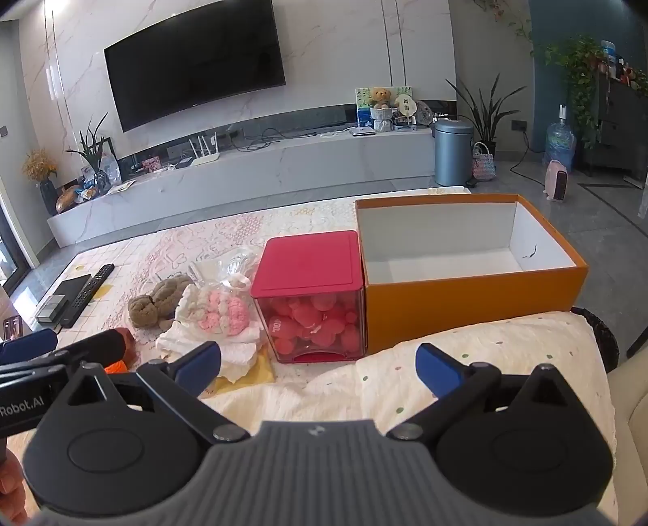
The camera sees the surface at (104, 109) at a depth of 157 cm.
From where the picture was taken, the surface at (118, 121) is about 166 cm away.
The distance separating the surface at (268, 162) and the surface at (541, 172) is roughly 200 cm.
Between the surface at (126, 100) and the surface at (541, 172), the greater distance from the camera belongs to the surface at (541, 172).
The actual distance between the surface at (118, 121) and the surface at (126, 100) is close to 25 cm.
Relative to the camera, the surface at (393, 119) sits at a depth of 174 cm.
